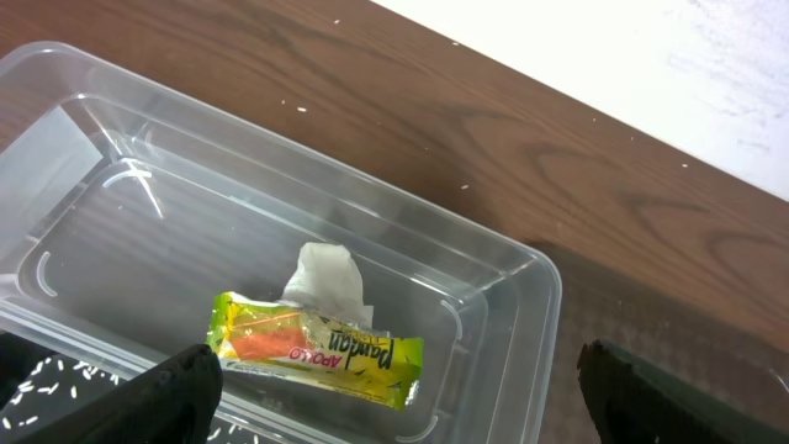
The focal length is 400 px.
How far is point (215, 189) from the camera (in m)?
0.312
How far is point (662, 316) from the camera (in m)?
0.353
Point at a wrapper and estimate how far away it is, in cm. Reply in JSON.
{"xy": [273, 339], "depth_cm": 24.6}
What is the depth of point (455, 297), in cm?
31.2
